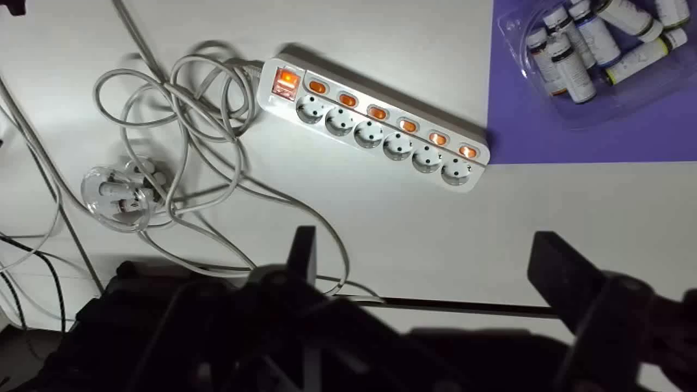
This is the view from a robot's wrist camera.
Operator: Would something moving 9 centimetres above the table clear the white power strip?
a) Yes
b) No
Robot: a
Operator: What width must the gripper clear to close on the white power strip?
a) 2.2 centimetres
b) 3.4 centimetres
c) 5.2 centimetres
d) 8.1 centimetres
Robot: d
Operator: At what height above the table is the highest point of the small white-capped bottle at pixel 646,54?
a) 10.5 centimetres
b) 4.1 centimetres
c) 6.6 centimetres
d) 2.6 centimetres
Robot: b
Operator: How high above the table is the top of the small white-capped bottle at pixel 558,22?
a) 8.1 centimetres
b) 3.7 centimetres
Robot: b
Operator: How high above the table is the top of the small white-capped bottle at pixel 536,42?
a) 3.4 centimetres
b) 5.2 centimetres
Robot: a
